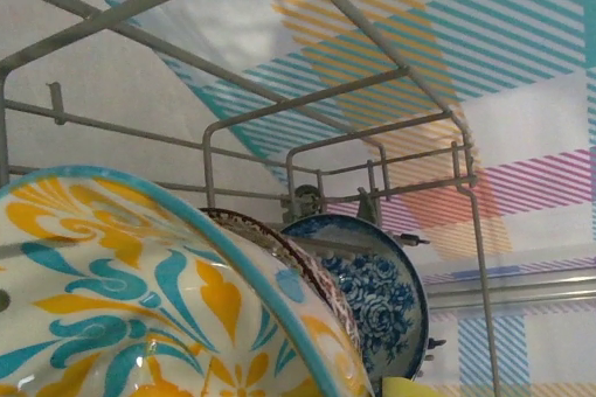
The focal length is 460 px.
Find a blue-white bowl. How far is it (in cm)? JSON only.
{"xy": [380, 284], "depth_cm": 29.1}
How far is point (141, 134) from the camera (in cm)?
25.2
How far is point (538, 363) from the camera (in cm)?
57.1
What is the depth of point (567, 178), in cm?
41.7
